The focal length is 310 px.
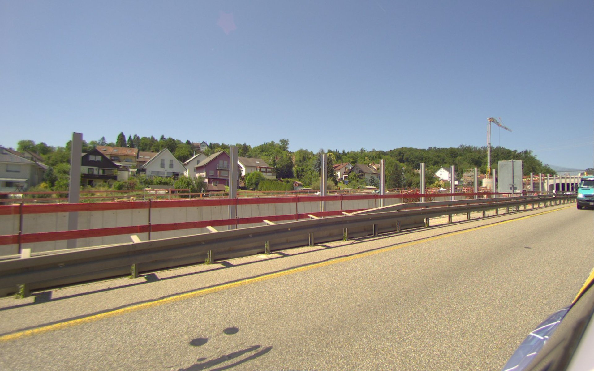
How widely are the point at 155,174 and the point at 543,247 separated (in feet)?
268

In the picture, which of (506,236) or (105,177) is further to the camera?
(105,177)

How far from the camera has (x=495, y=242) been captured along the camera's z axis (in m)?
8.05

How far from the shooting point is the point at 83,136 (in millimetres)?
8601

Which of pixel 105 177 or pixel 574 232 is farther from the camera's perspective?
pixel 105 177

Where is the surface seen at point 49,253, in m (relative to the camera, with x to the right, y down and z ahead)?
(-19.37, 5.46, 24.41)

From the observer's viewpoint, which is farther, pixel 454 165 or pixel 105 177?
pixel 105 177

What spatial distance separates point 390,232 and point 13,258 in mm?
27834

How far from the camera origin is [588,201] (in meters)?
20.3

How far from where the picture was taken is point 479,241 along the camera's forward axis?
26.7ft

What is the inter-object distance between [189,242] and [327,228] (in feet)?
89.5

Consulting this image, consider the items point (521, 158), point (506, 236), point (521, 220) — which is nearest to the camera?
point (506, 236)

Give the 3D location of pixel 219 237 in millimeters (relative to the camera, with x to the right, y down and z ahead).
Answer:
(-8101, 5934, 33825)

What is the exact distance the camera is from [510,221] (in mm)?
13002

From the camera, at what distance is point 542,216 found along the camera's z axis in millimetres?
14941

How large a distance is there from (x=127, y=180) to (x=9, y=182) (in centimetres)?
1940

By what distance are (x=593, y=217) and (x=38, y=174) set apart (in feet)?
285

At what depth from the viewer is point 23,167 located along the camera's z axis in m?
57.1

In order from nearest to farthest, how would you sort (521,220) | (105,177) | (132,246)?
(521,220), (132,246), (105,177)

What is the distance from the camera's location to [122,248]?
27711 mm

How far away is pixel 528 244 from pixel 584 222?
7.77 meters

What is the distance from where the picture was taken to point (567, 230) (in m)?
10.4

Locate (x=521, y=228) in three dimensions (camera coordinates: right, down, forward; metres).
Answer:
(7.86, 1.56, 10.58)
